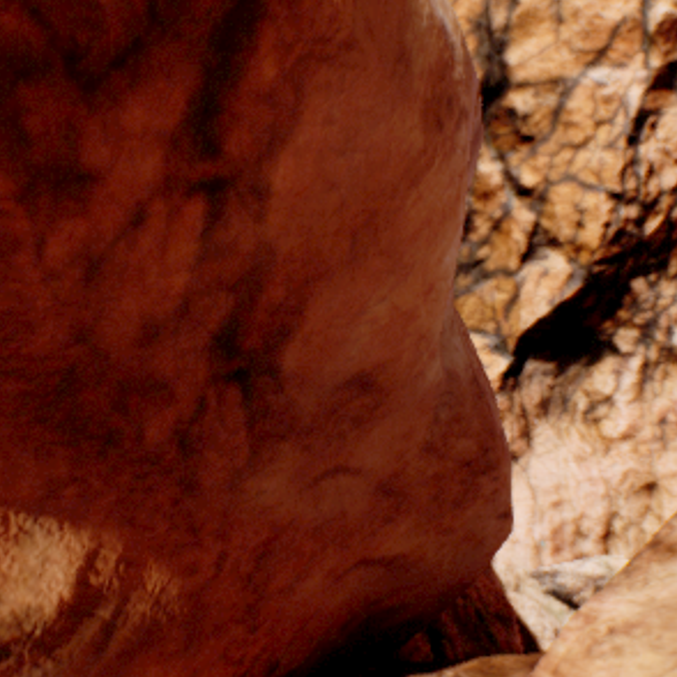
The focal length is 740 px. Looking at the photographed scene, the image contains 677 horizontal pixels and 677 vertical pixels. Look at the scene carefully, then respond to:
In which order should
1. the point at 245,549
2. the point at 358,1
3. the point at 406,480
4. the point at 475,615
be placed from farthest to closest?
the point at 475,615 > the point at 406,480 > the point at 245,549 > the point at 358,1

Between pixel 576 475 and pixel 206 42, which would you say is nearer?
pixel 206 42

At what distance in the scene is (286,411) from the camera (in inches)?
224

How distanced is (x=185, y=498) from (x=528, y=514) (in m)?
20.1

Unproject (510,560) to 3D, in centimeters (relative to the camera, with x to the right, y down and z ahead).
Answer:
(486, 661, 2250)

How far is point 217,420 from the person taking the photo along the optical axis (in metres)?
5.12

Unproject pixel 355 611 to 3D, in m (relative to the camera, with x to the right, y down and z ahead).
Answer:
(0.14, 2.94, 7.88)

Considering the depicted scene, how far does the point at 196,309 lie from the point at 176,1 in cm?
181

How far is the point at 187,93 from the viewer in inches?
150

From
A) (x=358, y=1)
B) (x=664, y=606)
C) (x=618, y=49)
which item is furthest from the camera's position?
(x=618, y=49)

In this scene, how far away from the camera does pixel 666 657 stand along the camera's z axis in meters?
3.78

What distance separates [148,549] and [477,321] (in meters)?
22.1

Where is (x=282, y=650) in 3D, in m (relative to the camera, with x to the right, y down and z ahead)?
(-0.55, 2.90, 6.70)

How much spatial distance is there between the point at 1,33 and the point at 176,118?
988 millimetres

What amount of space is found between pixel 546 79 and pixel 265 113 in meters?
21.5

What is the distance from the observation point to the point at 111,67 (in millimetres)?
3484

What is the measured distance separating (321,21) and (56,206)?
70.1 inches

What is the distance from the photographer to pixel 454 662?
8014 millimetres

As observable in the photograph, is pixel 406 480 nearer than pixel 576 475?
Yes

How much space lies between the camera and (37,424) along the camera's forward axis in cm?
414

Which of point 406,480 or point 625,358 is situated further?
point 625,358

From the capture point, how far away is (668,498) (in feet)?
81.6

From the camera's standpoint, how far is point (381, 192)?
17.4ft
